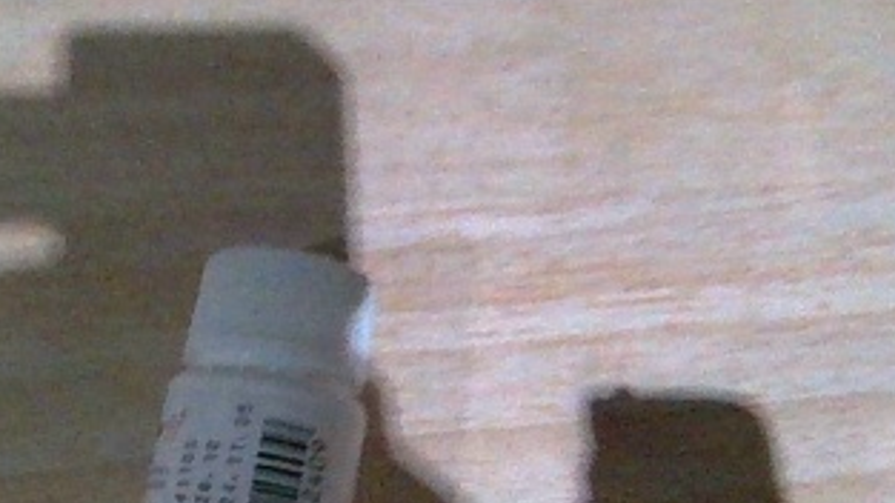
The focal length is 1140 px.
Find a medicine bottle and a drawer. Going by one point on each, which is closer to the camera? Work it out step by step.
Medicine bottle: pixel (247, 452), depth ~ 15.3 cm
Drawer: pixel (862, 172), depth ~ 19.8 cm
Comparison: 15.3 < 19.8
Closer to the camera: medicine bottle
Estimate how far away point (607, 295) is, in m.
0.192
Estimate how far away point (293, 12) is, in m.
0.204
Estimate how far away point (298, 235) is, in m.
0.193
